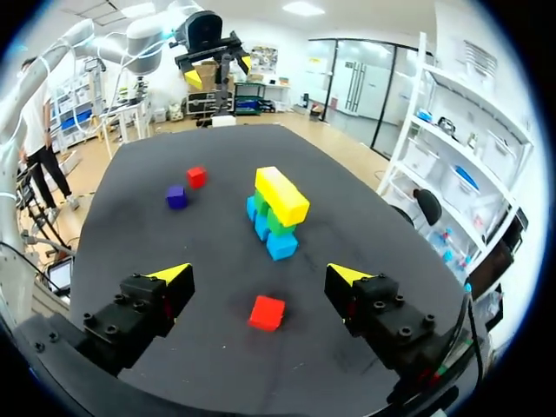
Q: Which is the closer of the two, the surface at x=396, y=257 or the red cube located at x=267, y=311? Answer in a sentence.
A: The red cube located at x=267, y=311 is closest.
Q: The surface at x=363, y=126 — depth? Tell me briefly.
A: 3.19 m from the camera.
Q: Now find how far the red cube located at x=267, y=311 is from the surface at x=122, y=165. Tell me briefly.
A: Looks like 0.52 m.
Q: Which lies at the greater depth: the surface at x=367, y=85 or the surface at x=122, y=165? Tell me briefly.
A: the surface at x=367, y=85
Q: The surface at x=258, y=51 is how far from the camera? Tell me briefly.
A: Depth: 3.31 m.
